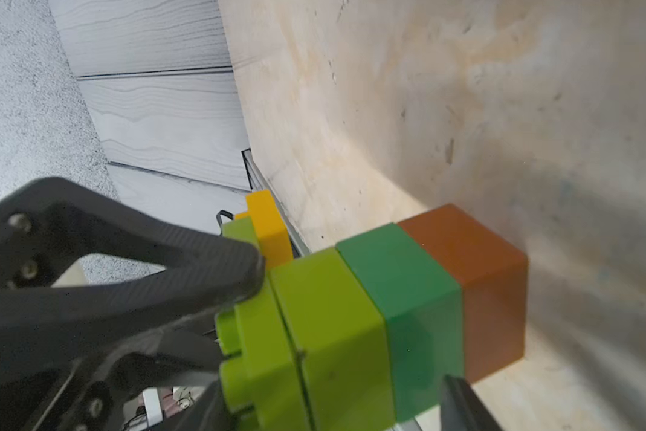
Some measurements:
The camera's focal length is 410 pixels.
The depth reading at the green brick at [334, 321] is 85 mm.
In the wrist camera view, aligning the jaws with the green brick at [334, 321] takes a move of 2 mm to the left and 21 mm up.
